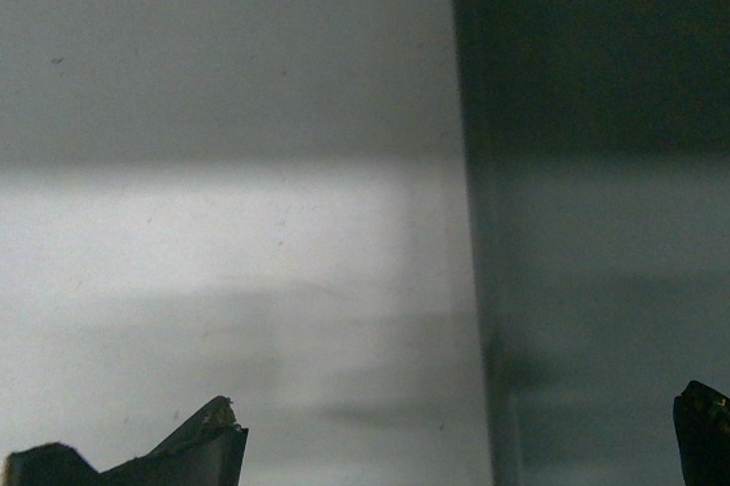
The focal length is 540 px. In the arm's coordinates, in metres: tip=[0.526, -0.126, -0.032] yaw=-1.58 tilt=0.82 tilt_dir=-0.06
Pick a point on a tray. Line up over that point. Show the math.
Tray: at (490, 358)
Spot straight below the gripper: (437, 423)
Offset right in the image: about 0.015 m
Offset up in the image: about 0.016 m
Image right, in the arm's axes = (cos(yaw), sin(yaw)) = (cos(-1.58), sin(-1.58)) = (-0.009, -1.000)
Image up, in the arm's axes = (-sin(yaw), cos(yaw)) = (1.000, -0.009)
Move = offset right * image right + offset up * image up = 0.015 * (-0.009, -1.000) + 0.016 * (1.000, -0.009) = (0.016, -0.015) m
Goal = tip + move = (0.526, -0.126) + (0.016, -0.015) = (0.542, -0.141) m
Length of the move = sqrt(0.016^2 + (-0.015)^2) = 0.022 m
Lined up before moving (within 0.02 m)? 0.022 >= 0.02, so no
